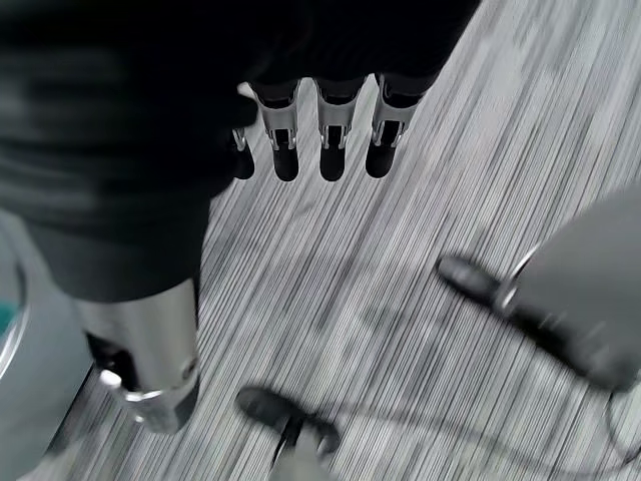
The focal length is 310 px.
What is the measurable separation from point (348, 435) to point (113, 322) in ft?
1.761

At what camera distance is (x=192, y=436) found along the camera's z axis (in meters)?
0.533

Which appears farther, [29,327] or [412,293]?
[412,293]

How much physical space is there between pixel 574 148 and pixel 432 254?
29.9cm

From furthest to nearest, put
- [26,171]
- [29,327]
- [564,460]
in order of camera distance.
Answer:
[564,460]
[29,327]
[26,171]

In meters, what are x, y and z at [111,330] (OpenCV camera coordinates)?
(-0.040, 0.015, 0.065)

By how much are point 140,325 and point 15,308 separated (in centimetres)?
41.4

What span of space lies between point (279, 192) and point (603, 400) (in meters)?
0.622

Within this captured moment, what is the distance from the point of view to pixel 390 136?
15.1cm

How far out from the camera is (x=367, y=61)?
0.252 ft

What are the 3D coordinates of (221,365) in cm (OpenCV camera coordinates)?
(-14.1, 18.6, 54.0)

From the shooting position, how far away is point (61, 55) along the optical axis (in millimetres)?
40

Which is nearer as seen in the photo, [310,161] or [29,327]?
[29,327]

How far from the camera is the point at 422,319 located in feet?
1.699

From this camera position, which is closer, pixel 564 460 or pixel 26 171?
pixel 26 171

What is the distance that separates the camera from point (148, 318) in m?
0.066

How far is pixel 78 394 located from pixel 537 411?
2.524 feet

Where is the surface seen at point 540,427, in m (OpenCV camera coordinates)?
(0.373, 0.268, 0.491)

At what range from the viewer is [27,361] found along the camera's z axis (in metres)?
0.405

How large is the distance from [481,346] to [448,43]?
53.3 centimetres

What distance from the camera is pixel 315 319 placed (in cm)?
53.2

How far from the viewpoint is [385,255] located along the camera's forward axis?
533mm

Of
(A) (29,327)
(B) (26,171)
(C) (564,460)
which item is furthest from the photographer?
(C) (564,460)
